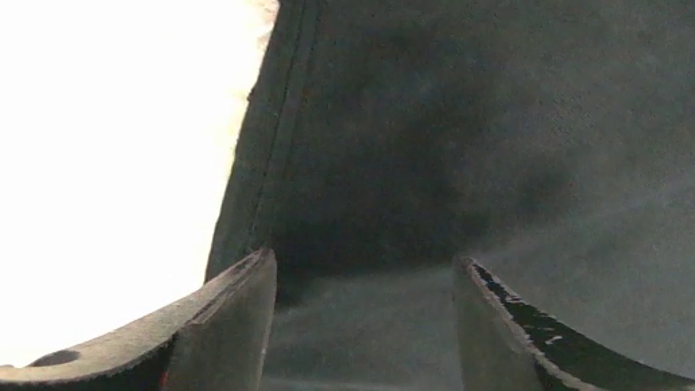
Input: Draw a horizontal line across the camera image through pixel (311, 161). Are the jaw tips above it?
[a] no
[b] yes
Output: a
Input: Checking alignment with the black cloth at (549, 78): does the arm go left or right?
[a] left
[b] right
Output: b
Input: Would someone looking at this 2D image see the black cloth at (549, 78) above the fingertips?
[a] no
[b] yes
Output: b
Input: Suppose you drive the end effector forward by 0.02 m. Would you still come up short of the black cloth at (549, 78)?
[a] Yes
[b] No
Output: a
